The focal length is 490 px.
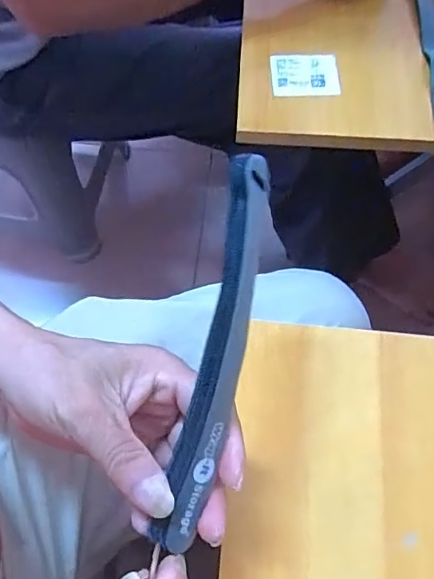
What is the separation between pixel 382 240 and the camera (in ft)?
2.704

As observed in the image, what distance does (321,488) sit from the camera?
30.2cm

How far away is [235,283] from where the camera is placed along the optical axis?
0.798ft

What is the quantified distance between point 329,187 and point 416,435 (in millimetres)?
479

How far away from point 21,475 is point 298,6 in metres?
0.515

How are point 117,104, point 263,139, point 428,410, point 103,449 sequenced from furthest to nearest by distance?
1. point 117,104
2. point 263,139
3. point 428,410
4. point 103,449

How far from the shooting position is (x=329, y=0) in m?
0.529

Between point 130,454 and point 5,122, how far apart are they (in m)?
0.518

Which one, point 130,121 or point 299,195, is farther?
point 299,195

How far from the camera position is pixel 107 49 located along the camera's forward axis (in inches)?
21.11

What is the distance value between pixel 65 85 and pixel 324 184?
1.214ft

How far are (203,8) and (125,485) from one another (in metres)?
0.470

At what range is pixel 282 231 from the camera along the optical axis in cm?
78.2

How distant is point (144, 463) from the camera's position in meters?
0.230

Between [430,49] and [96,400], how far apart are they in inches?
18.06

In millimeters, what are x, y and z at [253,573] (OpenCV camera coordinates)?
(21, 164, 273)

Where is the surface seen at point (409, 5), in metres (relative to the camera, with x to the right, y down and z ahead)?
(0.195, -0.286, 0.530)

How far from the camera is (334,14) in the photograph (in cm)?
52.1

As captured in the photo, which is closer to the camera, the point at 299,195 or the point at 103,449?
the point at 103,449

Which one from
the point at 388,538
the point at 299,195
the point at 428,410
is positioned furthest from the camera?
the point at 299,195

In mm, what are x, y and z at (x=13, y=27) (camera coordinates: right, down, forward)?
(-202, -259, 512)

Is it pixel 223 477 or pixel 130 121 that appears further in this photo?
pixel 130 121

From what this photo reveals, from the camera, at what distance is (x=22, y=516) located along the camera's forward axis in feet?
1.130
